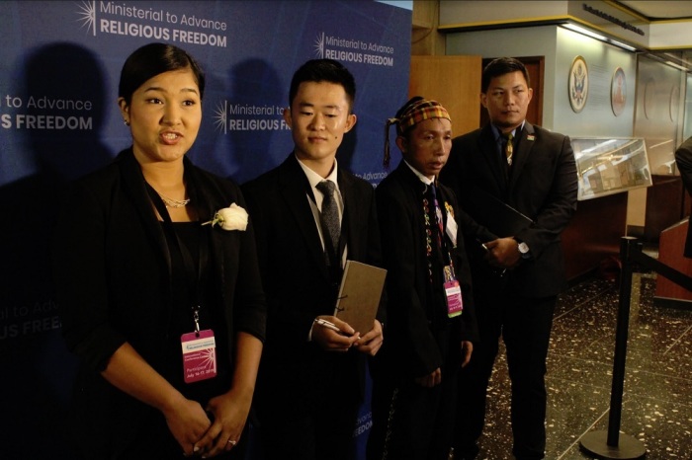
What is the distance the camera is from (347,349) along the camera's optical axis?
2.14 m

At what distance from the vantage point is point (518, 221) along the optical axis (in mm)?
2973

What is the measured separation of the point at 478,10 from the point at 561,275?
258 inches

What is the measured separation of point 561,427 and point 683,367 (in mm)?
1472

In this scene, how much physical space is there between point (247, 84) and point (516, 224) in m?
1.28

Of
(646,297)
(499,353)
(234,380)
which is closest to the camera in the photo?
(234,380)

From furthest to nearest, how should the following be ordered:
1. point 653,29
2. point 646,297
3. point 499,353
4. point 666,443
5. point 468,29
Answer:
point 653,29 → point 468,29 → point 646,297 → point 499,353 → point 666,443

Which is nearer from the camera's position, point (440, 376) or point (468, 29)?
point (440, 376)

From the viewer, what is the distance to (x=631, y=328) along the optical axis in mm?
5621

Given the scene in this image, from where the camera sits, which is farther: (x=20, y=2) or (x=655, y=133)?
(x=655, y=133)

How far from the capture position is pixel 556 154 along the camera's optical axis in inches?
122

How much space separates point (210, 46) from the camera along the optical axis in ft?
7.46

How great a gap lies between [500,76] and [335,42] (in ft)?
2.48

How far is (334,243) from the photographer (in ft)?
7.04

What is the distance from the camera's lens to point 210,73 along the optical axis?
2.28m

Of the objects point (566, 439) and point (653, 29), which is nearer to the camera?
point (566, 439)

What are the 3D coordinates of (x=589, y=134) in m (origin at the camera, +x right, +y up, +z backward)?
(3.45, 1.35, -10.05)

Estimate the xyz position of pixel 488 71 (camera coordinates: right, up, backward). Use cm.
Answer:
(63, 70, -314)

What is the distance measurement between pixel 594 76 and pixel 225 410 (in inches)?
380

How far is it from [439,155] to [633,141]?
604 cm

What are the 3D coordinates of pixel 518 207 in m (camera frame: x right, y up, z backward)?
(0.73, 0.09, -3.03)

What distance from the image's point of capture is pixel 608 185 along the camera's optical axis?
7.07 metres

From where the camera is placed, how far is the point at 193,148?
2.28m
